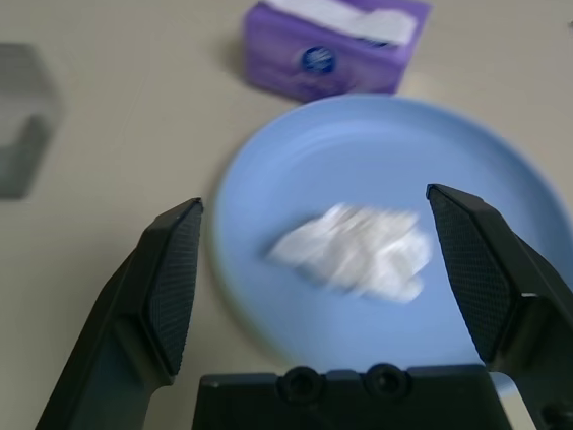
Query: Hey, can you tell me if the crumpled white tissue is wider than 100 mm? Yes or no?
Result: no
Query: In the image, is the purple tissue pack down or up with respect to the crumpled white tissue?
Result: up
